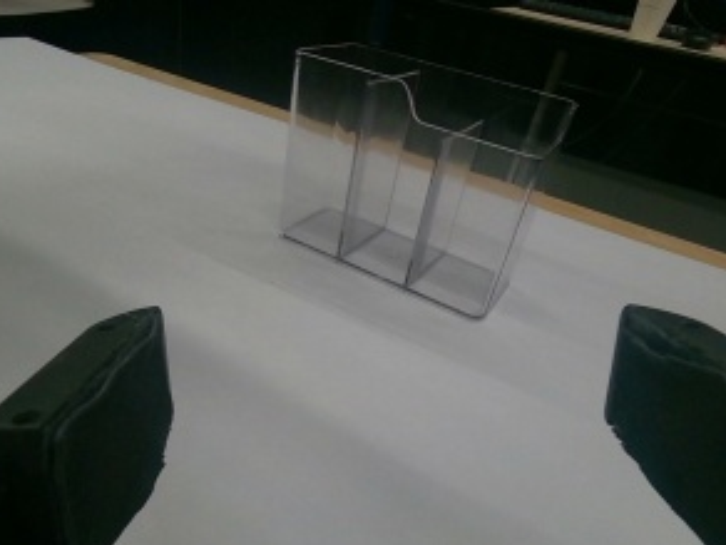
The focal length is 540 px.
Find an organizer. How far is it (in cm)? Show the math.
Location: (423, 140)
Opposite edges: (290, 120), (525, 210)
Size in pixels = √((525 - 290)² + (210 - 120)²) = 252 px
Actual size ≈ 12.5 cm
Depth = focal length · actual size / size in pixels = 540 · 12.5 / 252 = 26.8 cm
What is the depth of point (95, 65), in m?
0.568
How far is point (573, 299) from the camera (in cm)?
31.1
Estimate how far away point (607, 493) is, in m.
0.194
